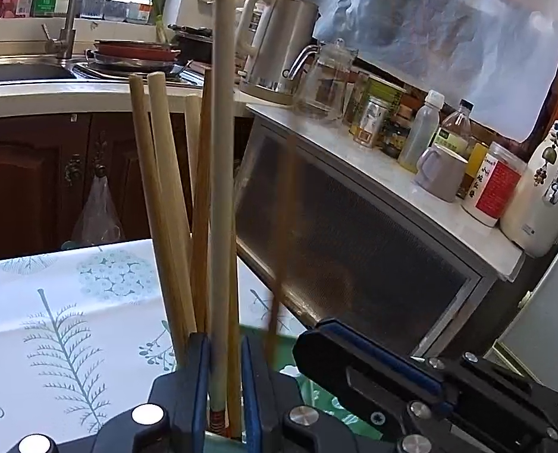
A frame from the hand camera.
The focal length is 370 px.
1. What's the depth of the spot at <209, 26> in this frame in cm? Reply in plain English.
It's roughly 110.6cm from the lens.
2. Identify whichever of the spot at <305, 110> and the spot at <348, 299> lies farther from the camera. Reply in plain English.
It's the spot at <305, 110>.
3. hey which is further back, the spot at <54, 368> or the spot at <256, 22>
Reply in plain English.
Farther: the spot at <256, 22>
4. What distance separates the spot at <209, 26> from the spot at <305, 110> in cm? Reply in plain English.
roughly 56.8cm
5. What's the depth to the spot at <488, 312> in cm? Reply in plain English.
Looks like 52.6cm.
